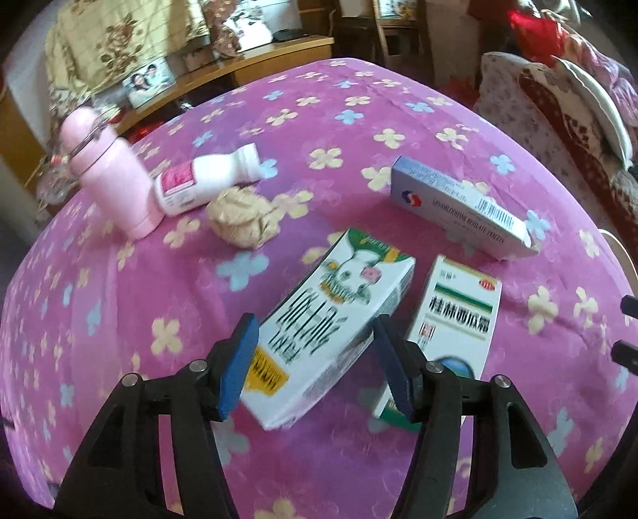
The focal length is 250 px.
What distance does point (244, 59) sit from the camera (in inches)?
32.98

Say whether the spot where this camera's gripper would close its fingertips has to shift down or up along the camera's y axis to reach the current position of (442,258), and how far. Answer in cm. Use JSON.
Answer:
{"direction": "up", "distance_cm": 3.6}

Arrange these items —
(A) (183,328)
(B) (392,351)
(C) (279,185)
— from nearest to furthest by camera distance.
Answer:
(B) (392,351), (A) (183,328), (C) (279,185)

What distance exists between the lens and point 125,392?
2.10 inches

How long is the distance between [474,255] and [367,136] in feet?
0.598

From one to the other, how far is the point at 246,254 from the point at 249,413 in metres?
0.122

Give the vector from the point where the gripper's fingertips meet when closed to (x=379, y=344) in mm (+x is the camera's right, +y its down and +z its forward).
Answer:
(30, 5, -21)

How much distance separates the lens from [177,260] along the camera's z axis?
0.680ft

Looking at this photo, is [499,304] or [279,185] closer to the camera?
[499,304]

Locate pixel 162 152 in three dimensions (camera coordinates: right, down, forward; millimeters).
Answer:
(-269, -191, 340)

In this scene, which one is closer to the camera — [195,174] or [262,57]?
[195,174]

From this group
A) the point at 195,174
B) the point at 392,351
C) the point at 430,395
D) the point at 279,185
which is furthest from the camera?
the point at 279,185

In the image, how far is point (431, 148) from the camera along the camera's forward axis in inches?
9.23

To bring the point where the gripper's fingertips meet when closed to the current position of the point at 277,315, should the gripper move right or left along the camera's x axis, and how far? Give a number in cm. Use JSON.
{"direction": "left", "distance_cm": 2.0}

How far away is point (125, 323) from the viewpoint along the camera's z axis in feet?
0.595

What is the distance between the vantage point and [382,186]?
21.4 cm

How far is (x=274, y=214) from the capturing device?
21.4 cm

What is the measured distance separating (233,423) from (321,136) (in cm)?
29.9

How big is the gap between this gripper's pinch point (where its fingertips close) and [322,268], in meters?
0.032

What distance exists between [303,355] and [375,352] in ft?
0.179

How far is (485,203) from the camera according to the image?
0.136 metres

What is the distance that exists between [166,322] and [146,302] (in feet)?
0.125

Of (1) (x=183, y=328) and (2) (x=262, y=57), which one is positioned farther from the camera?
(2) (x=262, y=57)

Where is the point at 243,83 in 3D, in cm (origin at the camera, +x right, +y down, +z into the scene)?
(-35.1, -85.3, 92.0)

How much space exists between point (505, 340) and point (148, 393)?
0.668 ft

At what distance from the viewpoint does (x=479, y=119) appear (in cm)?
26.6

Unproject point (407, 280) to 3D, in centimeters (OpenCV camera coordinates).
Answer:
(5.5, 1.2, 14.0)
